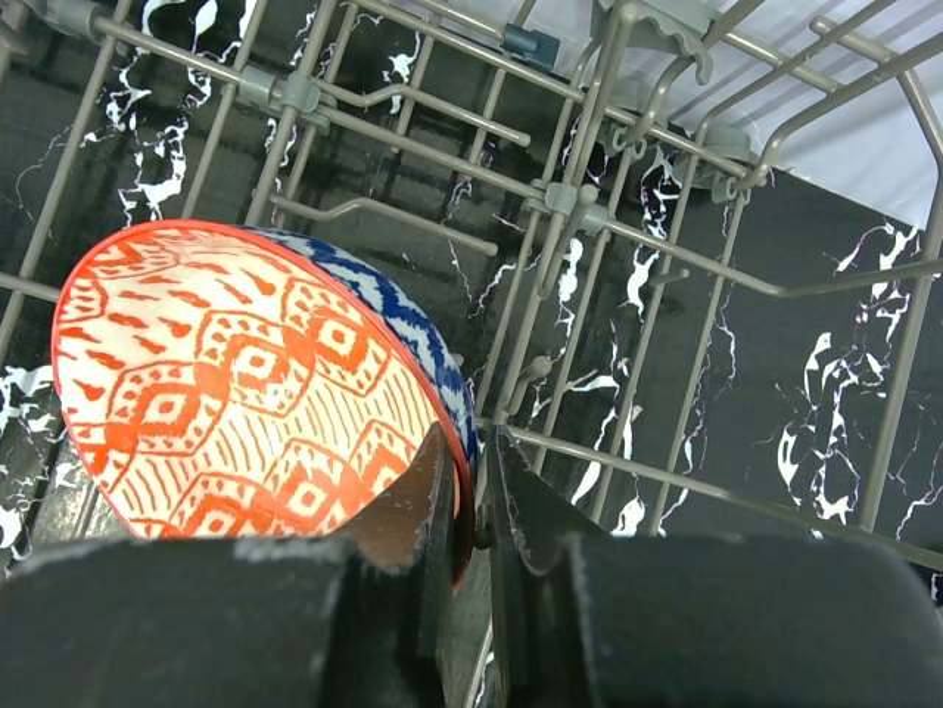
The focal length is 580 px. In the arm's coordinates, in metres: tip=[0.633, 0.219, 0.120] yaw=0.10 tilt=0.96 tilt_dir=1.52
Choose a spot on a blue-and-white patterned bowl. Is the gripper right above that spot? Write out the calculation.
Blue-and-white patterned bowl: pixel (369, 283)
Going straight down, the gripper lands at: (425, 424)
Gap right in the image ≈ -0.027 m
Gap up in the image ≈ 0.033 m
Image right, in the arm's axes = (cos(yaw), sin(yaw)) = (cos(0.10), sin(0.10)) = (0.995, 0.100)
Image up, in the arm's axes = (-sin(yaw), cos(yaw)) = (-0.100, 0.995)
Move = gap right · image right + gap up · image up = -0.027 · (0.995, 0.100) + 0.033 · (-0.100, 0.995) = (-0.030, 0.030) m
Goal = tip + move = (0.633, 0.219) + (-0.030, 0.030) = (0.603, 0.249) m
Length of the move = √((-0.030)² + 0.030²) = 0.042 m
Lined up (within 0.02 m)? 0.042 ≥ 0.02, so no
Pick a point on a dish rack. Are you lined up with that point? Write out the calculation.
Dish rack: pixel (712, 162)
Going straight down, the gripper lands at: (425, 424)
Gap right in the image ≈ 0.114 m
Gap up in the image ≈ 0.107 m
Image right, in the arm's axes = (cos(yaw), sin(yaw)) = (cos(0.10), sin(0.10)) = (0.995, 0.100)
Image up, in the arm's axes = (-sin(yaw), cos(yaw)) = (-0.100, 0.995)
Move = gap right · image right + gap up · image up = 0.114 · (0.995, 0.100) + 0.107 · (-0.100, 0.995) = (0.103, 0.118) m
Goal = tip + move = (0.633, 0.219) + (0.103, 0.118) = (0.736, 0.337) m
Length of the move = √(0.103² + 0.118²) = 0.157 m
Lined up (within 0.02 m)? 0.157 ≥ 0.02, so no
